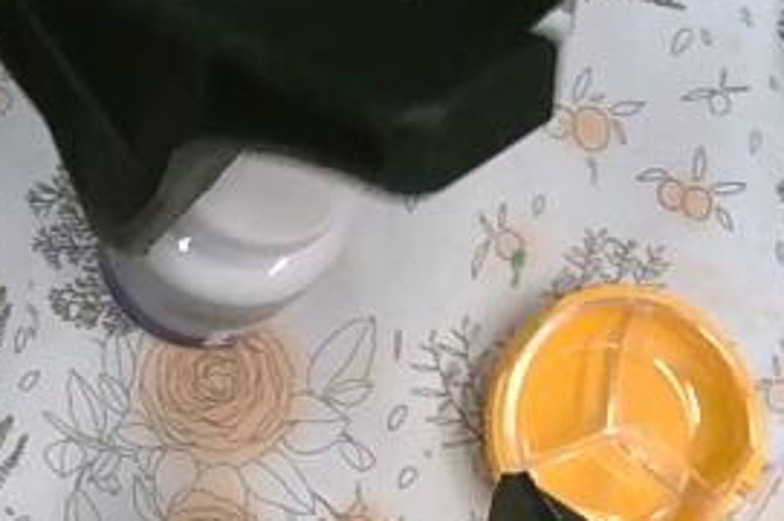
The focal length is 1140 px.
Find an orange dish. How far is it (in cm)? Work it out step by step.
Position in the image: (626, 409)
Edge pixels: (515, 345), (757, 481)
Apparent span = √((757 - 515)² + (481 - 345)²) = 278 px
Actual span ≈ 7.3 cm
Depth = focal length × actual span / apparent span = 1140 × 7.3 / 278 = 29.9 cm
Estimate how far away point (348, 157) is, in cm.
10.9
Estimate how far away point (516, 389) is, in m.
0.281
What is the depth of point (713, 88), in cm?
32.4
